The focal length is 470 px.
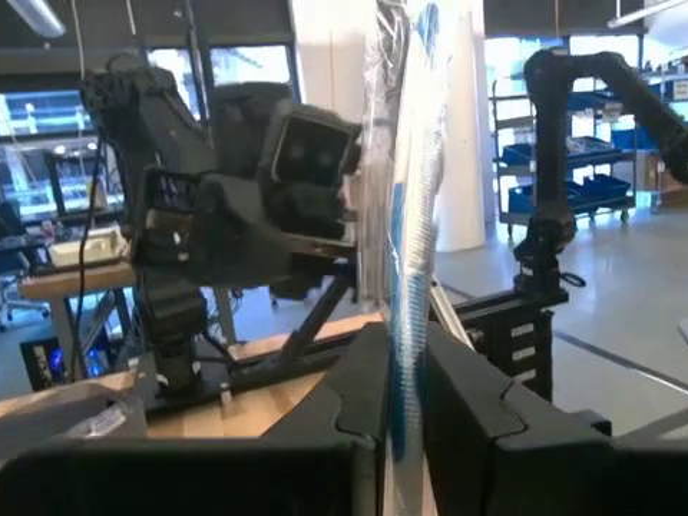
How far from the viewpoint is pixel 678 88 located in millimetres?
4811

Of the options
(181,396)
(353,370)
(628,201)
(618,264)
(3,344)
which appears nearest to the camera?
(353,370)

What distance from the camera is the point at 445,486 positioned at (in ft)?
0.246

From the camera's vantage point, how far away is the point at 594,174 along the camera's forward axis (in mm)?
5136

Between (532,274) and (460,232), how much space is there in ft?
12.985

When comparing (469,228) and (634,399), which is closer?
(634,399)

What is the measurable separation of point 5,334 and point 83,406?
418.7 cm

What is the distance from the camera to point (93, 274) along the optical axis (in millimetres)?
1745

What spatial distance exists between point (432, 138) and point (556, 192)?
2.414 ft

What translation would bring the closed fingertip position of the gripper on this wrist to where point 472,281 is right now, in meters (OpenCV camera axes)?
(1.046, 0.175, 3.678)

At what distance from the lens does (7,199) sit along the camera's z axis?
3.812m

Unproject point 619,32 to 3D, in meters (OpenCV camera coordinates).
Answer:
(3.007, -2.461, 4.900)

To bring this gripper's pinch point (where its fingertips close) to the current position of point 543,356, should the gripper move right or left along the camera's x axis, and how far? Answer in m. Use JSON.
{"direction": "right", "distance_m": 0.328}

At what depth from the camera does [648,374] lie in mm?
2137

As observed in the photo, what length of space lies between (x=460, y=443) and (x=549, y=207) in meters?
0.774

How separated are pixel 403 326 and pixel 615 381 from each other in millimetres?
2464

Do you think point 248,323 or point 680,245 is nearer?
point 248,323

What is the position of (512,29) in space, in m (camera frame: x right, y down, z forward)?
(1.749, -2.370, 4.729)

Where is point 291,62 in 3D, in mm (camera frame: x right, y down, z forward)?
(-503, -1899, 4536)

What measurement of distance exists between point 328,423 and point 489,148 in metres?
4.956

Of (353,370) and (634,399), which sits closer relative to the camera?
(353,370)

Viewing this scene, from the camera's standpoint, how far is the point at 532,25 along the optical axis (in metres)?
4.760

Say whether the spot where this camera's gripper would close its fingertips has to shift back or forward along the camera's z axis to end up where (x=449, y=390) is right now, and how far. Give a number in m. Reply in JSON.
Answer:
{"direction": "back", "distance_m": 0.036}

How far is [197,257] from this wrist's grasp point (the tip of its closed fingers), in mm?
160

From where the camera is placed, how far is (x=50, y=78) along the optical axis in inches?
150.75

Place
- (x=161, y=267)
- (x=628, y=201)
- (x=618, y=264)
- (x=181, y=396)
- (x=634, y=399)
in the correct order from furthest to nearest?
(x=628, y=201), (x=618, y=264), (x=634, y=399), (x=181, y=396), (x=161, y=267)

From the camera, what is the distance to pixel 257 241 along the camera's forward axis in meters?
0.228
